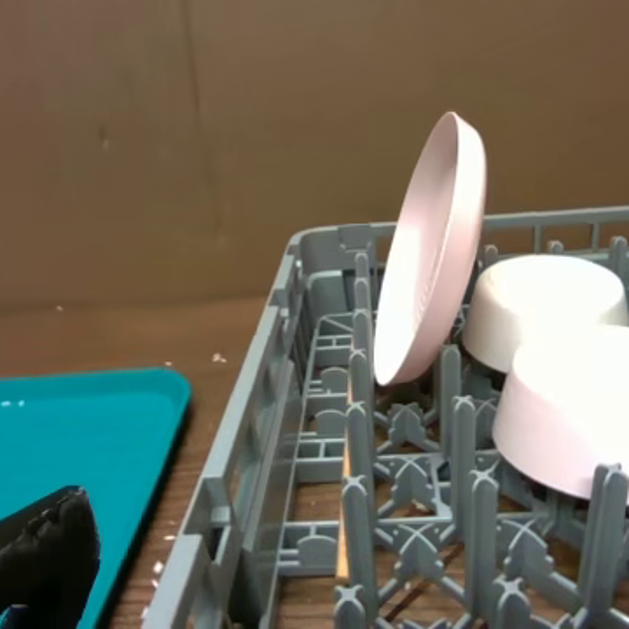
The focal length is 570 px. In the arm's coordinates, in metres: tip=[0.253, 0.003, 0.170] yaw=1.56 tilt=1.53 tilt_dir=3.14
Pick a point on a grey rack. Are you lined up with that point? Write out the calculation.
Grey rack: pixel (266, 456)
Spot straight below the gripper: below the picture
Offset right in the picture ≈ -0.061 m
Offset up in the picture ≈ 0.161 m
Picture right, in the arm's axes = (cos(yaw), sin(yaw)) = (cos(1.56), sin(1.56)) = (0.011, 1.000)
Picture up, in the arm's axes = (-sin(yaw), cos(yaw)) = (-1.000, 0.011)
Move = offset right × picture right + offset up × picture up = -0.061 × (0.011, 1.000) + 0.161 × (-1.000, 0.011) = (-0.162, -0.059) m
Goal = tip + move = (0.253, 0.003) + (-0.162, -0.059) = (0.091, -0.056) m
Distance to move = √((-0.162)² + (-0.059)²) = 0.172 m
Lined up (within 0.02 m)? 0.172 ≥ 0.02, so no
